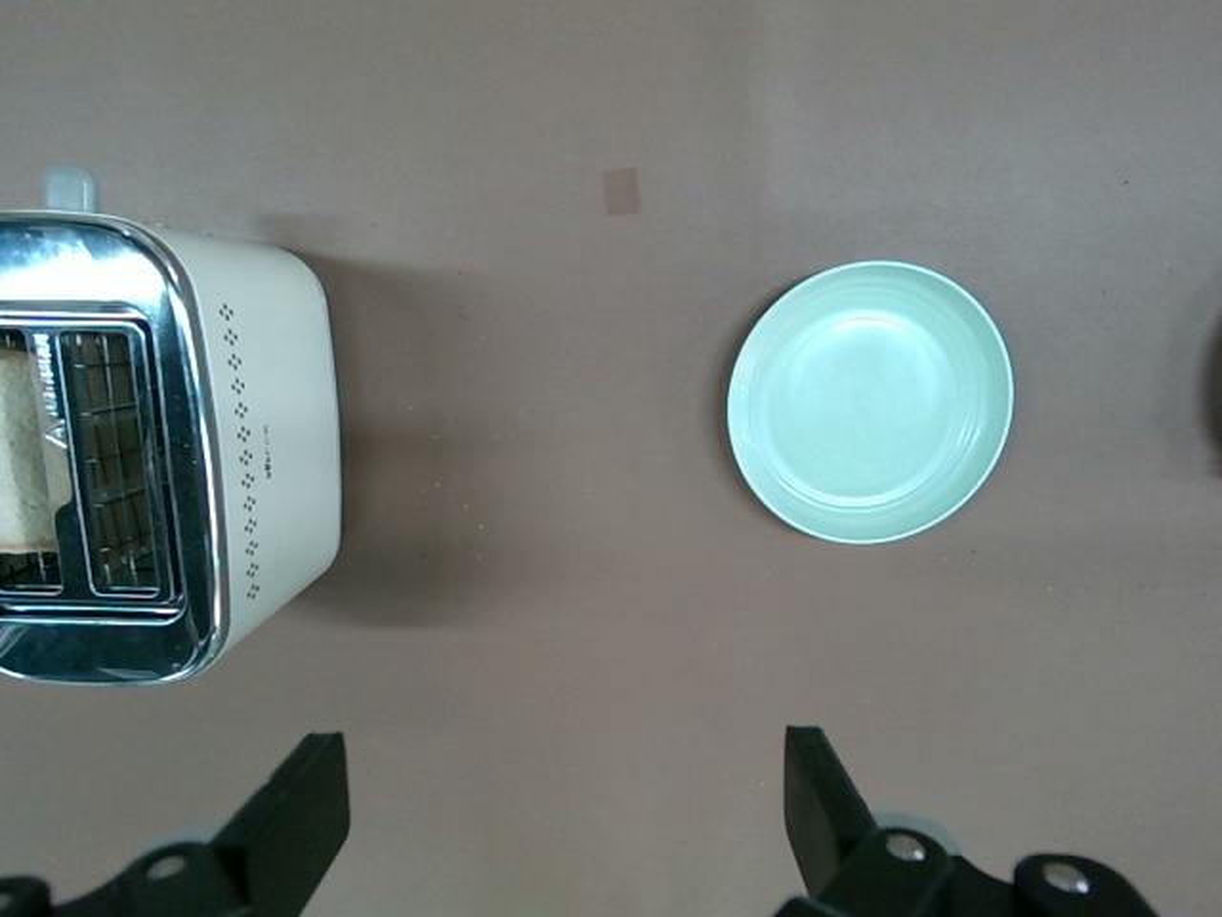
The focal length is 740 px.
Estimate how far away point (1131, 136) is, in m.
0.498
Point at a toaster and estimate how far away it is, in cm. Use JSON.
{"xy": [172, 415], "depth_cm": 36.7}
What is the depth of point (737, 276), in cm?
52.2
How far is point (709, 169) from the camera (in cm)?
50.8
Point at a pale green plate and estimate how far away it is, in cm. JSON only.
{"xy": [871, 383], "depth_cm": 52.9}
